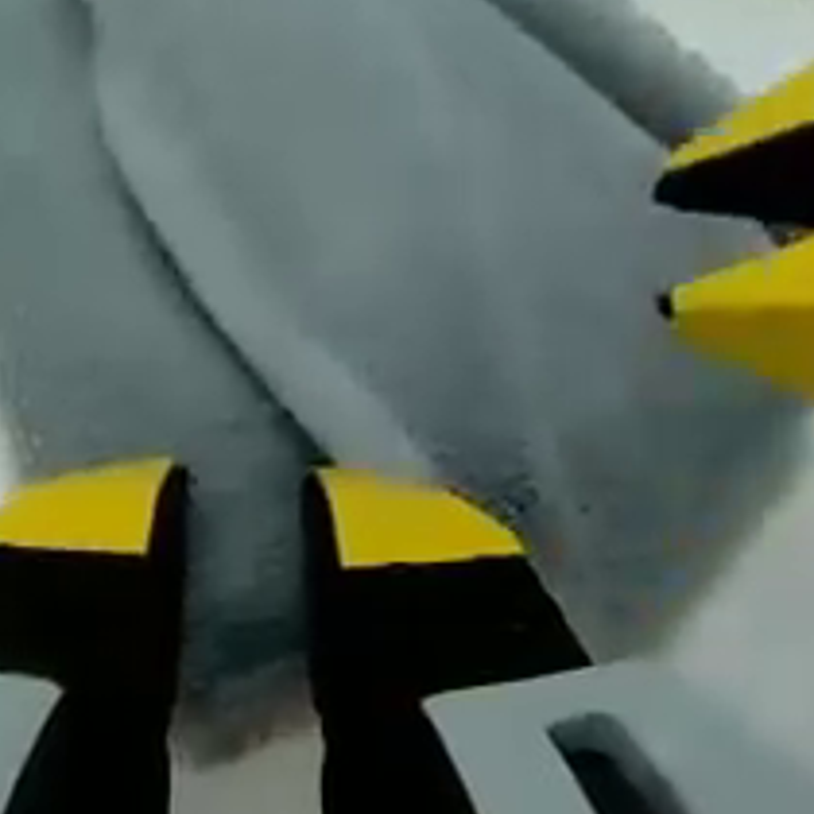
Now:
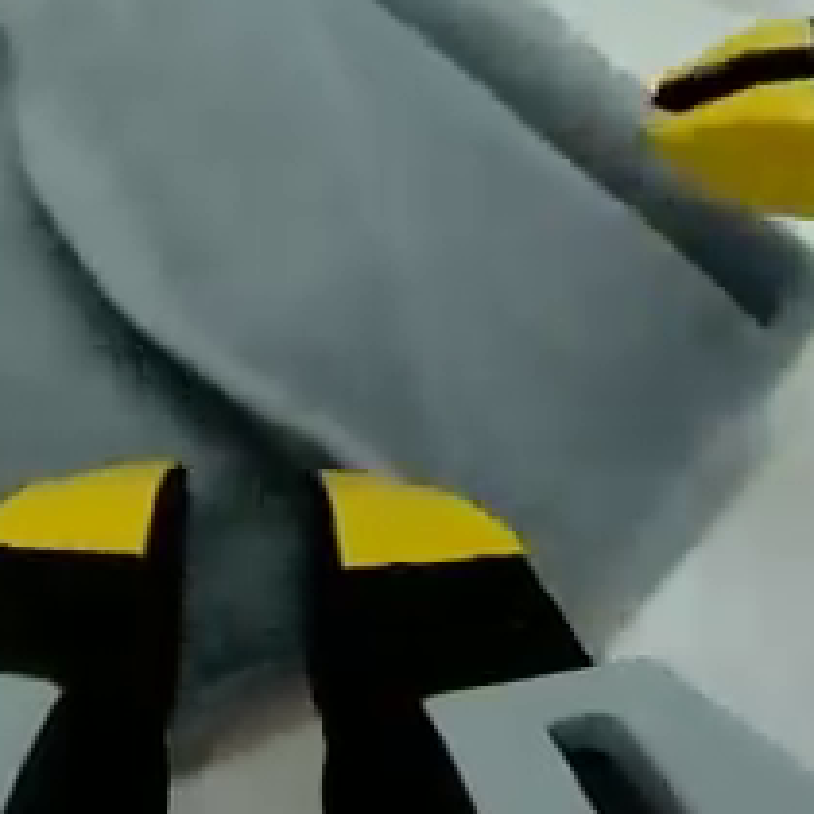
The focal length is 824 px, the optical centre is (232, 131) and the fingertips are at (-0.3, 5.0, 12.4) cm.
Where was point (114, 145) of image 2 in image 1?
[197, 124]
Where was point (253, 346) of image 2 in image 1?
[332, 333]
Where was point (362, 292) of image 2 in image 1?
[445, 277]
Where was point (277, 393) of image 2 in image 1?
[341, 383]
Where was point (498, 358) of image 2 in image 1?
[580, 343]
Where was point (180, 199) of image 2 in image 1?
[264, 180]
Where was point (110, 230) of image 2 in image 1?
[192, 212]
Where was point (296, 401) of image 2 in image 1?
[358, 391]
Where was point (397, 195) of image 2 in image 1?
[480, 176]
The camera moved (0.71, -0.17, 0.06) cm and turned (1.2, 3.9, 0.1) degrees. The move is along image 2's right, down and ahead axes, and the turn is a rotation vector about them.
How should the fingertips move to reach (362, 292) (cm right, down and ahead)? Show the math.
Same point in image 1: (445, 277)
Lens distortion: too large to triangulate
Depth ≈ 16.4 cm
Right of the camera = (x - centre x) × depth / focal length = (362 - 232) × 16.4 / 824 = 2.6 cm
Down from the camera = (y - centre y) × depth / focal length = (292 - 131) × 16.4 / 824 = 3.2 cm
From the fingertips = (right, down, depth) - fingertips = (2.6, 3.2, 16.4) - (-0.3, 5.0, 12.4) = (2.9, -1.8, 4.0) cm
Between the fingers? no
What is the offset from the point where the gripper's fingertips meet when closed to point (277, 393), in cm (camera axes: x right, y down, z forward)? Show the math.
Same point in image 1: (341, 383)
Lens distortion: too large to triangulate
Depth ≈ 13.8 cm
Right of the camera ≈ 0.8 cm
Down from the camera ≈ 4.6 cm
From the fingertips = (right, down, depth) - fingertips = (0.8, 4.6, 13.8) - (-0.3, 5.0, 12.4) = (1.1, -0.4, 1.4) cm
Between the fingers? maybe
